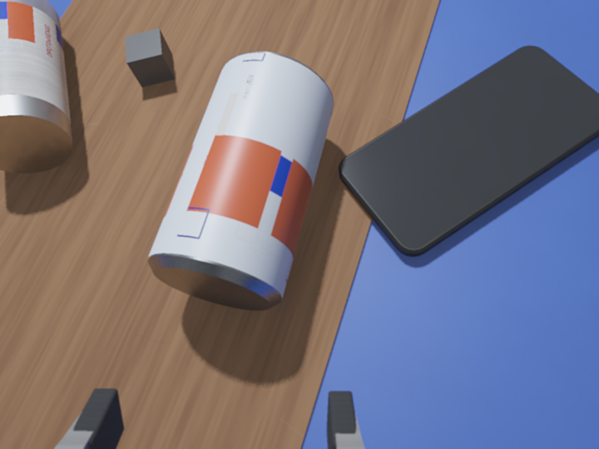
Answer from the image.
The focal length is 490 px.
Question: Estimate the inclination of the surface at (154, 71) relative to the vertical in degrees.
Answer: 0°

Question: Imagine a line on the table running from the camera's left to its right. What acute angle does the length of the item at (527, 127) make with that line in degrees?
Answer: 32°

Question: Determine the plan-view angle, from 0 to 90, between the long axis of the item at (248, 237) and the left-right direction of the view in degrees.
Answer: 76°

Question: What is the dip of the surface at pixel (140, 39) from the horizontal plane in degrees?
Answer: 0°

